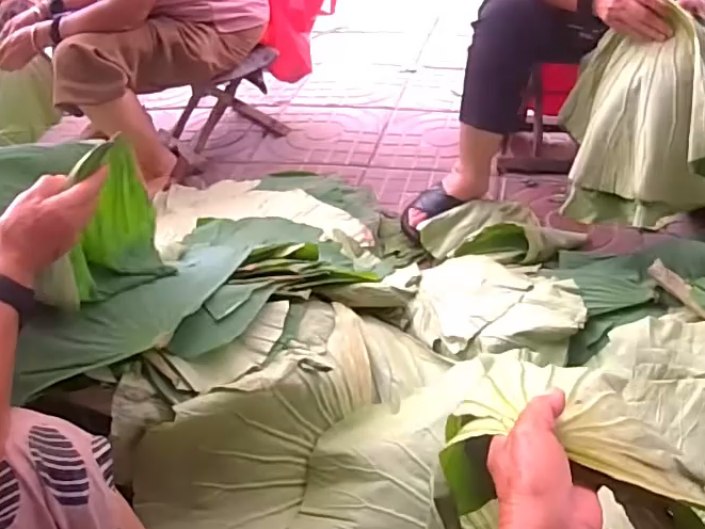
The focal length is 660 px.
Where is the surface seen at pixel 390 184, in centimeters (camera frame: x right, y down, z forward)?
(7.9, -17.3, 141.8)

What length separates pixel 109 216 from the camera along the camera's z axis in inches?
28.34

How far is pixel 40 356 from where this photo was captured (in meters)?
0.647

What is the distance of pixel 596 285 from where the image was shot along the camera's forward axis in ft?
3.172

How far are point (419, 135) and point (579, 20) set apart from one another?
0.642m

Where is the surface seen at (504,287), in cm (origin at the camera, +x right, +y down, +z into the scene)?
(22.7, 3.4, 96.2)

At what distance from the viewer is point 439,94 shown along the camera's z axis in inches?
69.61

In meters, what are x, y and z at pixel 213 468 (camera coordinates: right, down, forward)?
(-0.175, 0.239, 0.756)

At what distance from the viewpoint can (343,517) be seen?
0.755m

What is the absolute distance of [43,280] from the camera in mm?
619

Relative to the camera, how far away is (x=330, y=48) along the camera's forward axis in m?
2.054

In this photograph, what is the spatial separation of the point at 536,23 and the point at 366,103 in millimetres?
740

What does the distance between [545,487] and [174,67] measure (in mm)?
1238

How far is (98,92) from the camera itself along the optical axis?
1.215 m

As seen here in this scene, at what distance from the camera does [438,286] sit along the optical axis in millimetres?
1005
